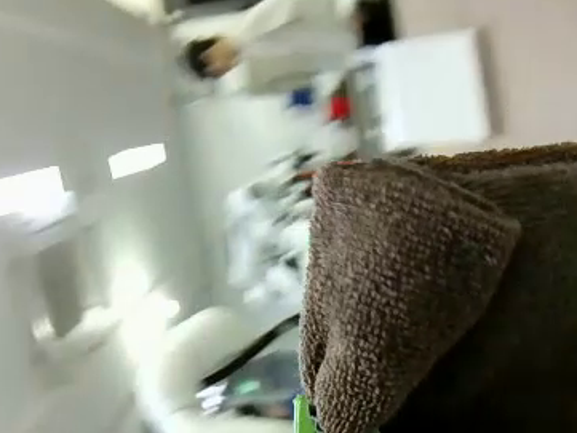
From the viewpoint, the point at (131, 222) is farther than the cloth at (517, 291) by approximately 4.12 metres.
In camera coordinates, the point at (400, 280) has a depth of 0.11 metres.
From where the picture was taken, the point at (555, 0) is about 0.34 metres away.
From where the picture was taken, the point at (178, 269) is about 5.10 metres away.
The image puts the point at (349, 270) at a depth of 0.11 metres.
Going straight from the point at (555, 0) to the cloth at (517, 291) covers 0.30 metres.
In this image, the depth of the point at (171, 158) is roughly 5.45 metres.
